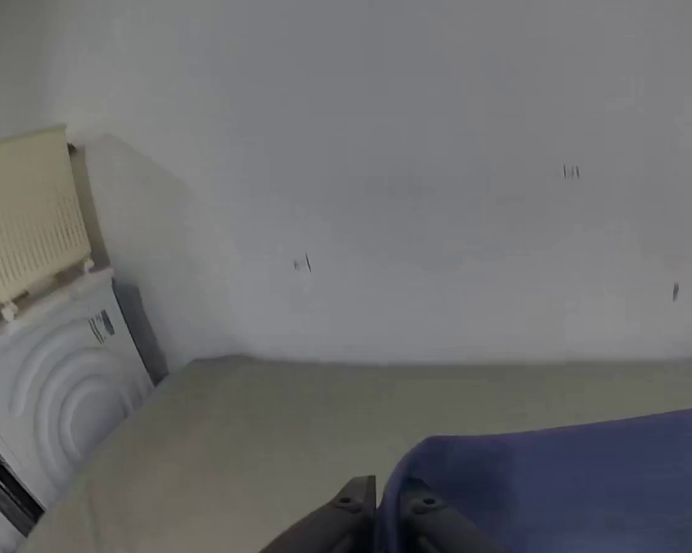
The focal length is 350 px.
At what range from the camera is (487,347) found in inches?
32.16

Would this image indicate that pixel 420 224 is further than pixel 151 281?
No

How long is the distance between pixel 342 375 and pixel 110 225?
3.012 ft

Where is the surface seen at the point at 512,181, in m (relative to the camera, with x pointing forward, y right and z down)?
(0.688, 0.349, -0.217)

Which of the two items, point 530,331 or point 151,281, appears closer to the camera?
point 530,331

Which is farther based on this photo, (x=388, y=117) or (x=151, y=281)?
(x=151, y=281)

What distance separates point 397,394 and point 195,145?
810mm

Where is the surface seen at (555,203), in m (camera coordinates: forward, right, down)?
(0.672, 0.451, -0.177)

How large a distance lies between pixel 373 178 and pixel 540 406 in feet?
1.993

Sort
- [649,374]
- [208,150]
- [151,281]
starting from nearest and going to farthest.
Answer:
[649,374] → [208,150] → [151,281]

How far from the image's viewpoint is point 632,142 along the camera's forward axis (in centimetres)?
57.0

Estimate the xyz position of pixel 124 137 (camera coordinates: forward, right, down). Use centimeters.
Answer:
(90.3, -67.8, -44.6)

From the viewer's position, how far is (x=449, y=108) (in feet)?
2.224

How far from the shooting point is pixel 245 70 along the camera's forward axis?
2.491ft

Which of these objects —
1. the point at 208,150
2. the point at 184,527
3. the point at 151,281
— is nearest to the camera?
the point at 184,527

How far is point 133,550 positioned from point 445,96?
3.398 feet

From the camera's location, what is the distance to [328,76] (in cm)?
72.2

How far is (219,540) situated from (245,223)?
2.354 feet

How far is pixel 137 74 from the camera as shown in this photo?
0.828m

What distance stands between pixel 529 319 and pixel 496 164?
0.376 metres

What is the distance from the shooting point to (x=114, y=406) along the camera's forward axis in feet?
2.808

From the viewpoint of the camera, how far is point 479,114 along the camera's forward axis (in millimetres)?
664

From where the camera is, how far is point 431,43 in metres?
0.640
